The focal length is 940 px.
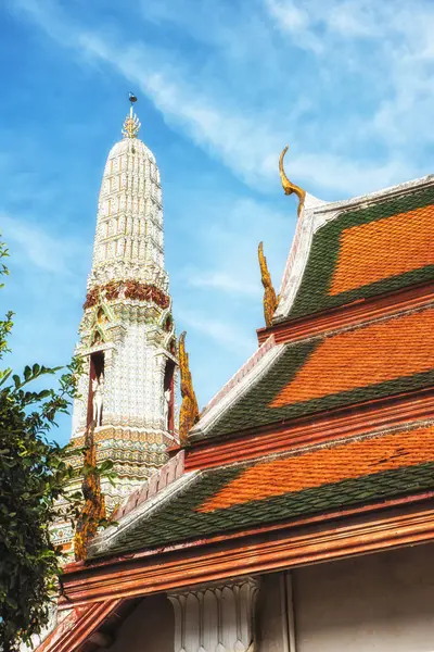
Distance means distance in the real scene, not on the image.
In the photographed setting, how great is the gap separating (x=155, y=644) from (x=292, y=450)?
1834 millimetres

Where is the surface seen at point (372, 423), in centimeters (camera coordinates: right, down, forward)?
(120, 75, 723)

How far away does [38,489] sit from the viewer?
224 inches

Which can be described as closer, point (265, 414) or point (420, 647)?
point (420, 647)

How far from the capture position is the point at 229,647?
606 centimetres

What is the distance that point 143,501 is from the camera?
7.42 metres

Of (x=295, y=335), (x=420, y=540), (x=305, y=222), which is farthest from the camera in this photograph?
(x=305, y=222)

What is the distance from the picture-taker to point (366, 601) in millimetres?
5949

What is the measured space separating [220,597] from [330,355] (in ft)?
11.2

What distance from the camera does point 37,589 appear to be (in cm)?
566

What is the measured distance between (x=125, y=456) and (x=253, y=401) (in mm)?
20435

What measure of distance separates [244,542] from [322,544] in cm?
53

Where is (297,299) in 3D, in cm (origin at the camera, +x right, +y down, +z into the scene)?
(91, -30, 1052)

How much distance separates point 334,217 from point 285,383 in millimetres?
4260

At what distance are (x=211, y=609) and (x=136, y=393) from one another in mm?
24069

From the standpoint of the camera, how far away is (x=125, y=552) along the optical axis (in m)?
6.24

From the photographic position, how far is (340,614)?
600 centimetres

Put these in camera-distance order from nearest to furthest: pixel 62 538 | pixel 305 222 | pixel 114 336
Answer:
pixel 305 222
pixel 62 538
pixel 114 336

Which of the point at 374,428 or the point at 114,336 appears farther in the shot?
the point at 114,336

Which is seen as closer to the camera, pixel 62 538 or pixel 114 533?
pixel 114 533

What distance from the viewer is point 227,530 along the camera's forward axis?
19.4 ft

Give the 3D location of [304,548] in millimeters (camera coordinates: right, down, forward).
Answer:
(525, 1335, 5629)

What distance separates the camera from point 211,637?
614 cm
